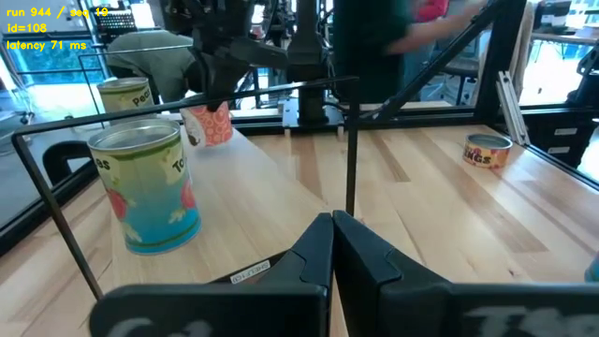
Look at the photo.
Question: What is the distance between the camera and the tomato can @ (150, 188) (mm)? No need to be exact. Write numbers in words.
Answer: two hundred thirty-two millimetres

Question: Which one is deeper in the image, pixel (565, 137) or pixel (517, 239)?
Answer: pixel (565, 137)

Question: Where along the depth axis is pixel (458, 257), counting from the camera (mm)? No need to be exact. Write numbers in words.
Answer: three hundred three millimetres

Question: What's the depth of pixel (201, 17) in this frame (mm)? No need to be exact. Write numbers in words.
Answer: three hundred eight millimetres

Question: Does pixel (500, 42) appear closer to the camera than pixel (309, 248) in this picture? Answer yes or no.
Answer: no

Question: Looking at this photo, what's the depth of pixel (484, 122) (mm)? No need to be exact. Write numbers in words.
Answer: six hundred sixteen millimetres

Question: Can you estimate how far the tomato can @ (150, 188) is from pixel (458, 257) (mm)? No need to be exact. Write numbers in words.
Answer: two hundred ninety-one millimetres

